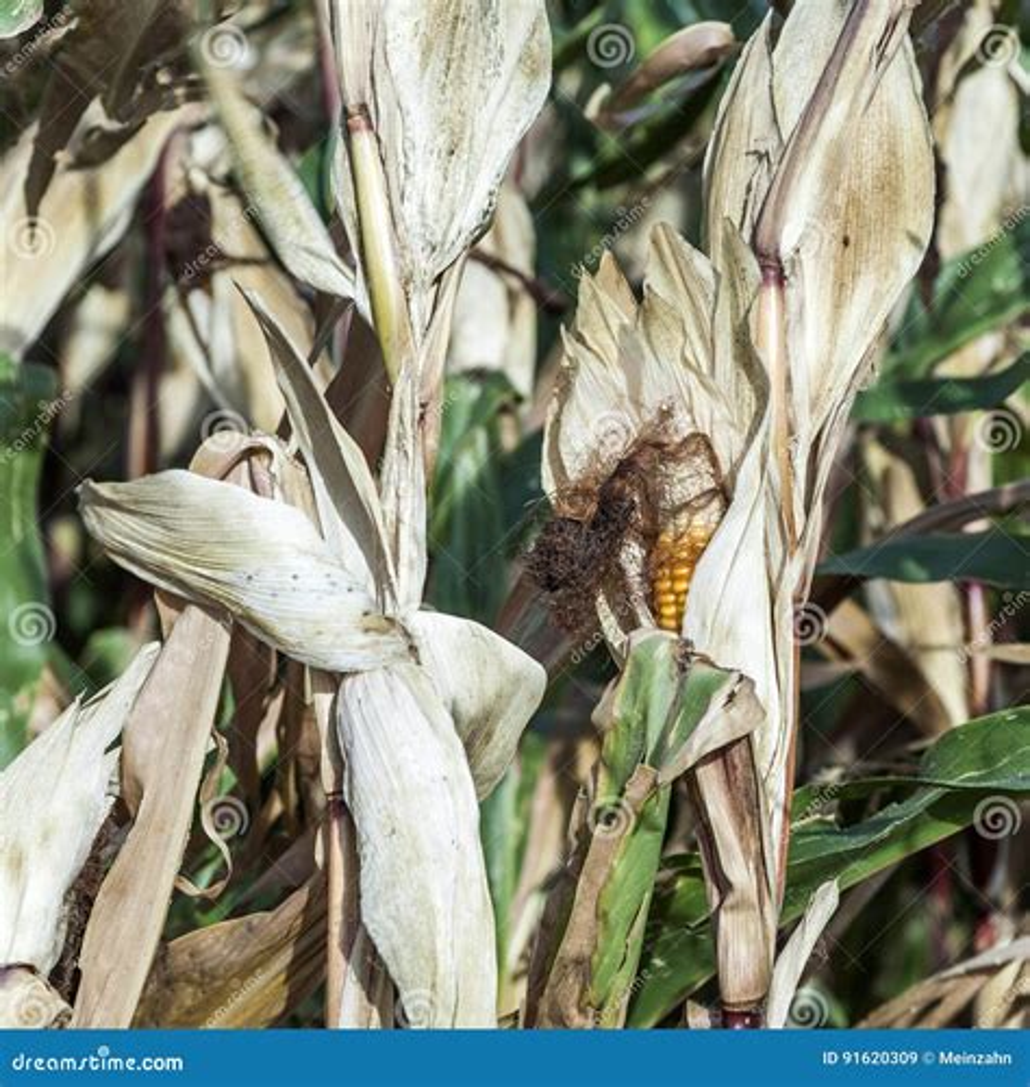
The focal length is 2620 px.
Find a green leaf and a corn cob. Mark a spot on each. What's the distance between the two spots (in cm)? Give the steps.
Green leaf: pixel (633, 744), depth ≈ 105.3 cm
Corn cob: pixel (679, 561), depth ≈ 109.3 cm
Difference in the image plane ≈ 7.6 cm
Depth difference = 109.3 − 105.3 = 4.0 cm
Straight-line distance = √(difference in the image plane² + depth difference²) = √(7.6² + 4.0²) = 8.6 cm
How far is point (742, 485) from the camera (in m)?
1.066
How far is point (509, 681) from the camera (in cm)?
106.8
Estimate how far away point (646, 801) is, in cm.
103.7
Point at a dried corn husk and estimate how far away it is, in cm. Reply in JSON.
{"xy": [277, 192], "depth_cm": 116.5}
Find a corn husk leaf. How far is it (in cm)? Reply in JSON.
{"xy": [153, 820], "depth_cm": 109.7}
